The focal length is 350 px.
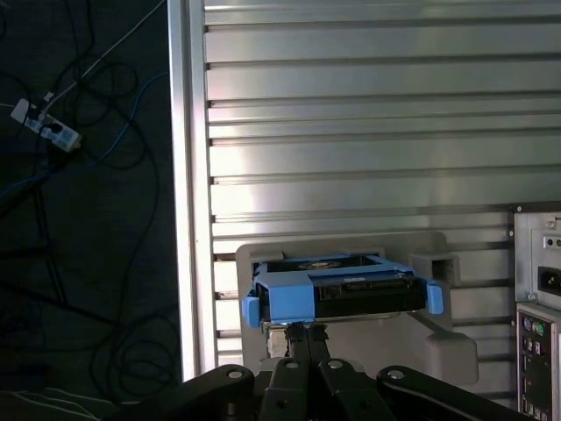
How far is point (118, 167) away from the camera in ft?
3.647

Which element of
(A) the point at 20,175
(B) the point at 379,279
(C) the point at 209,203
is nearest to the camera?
(B) the point at 379,279

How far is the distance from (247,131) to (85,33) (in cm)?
108.5

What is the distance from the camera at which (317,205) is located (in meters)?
0.356

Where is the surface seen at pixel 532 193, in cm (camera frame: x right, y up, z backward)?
(26.5, 2.2, -36.1)

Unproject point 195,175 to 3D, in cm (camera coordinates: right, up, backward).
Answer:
(-8.6, 4.0, -35.5)

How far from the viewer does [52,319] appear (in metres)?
1.103

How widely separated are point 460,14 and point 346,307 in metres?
0.340

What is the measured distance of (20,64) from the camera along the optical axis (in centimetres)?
110.0

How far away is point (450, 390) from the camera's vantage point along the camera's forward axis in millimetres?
97

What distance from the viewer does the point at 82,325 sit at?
3.631 feet

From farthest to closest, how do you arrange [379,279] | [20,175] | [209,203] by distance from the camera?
1. [20,175]
2. [209,203]
3. [379,279]

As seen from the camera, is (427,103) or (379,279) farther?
(427,103)

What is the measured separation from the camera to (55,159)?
1.088 m

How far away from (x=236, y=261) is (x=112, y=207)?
911 mm

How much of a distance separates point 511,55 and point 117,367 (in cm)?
126.5

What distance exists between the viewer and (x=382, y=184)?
0.357 metres

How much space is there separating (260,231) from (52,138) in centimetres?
103.5

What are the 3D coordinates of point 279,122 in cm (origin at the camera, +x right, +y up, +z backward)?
(-0.1, 9.4, -35.4)

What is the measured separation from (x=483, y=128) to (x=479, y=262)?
0.140 meters

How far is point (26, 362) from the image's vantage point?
110.1cm

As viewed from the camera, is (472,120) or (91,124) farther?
(91,124)

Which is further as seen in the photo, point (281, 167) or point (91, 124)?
point (91, 124)
